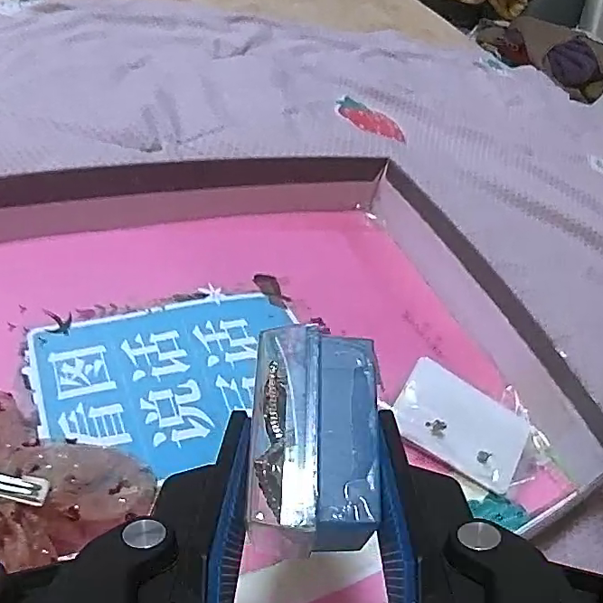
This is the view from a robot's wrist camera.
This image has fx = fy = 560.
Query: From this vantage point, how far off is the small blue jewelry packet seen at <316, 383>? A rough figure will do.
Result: 4 in
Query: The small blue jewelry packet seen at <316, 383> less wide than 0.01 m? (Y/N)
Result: N
